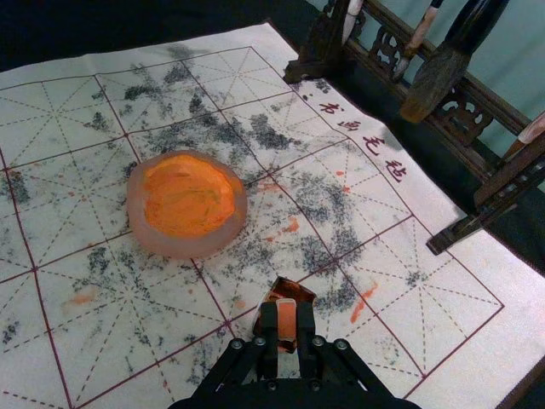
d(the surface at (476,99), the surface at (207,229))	23.6 centimetres
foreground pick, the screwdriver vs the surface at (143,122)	not found
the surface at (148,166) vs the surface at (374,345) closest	the surface at (374,345)
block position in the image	(288,319)
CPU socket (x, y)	not found
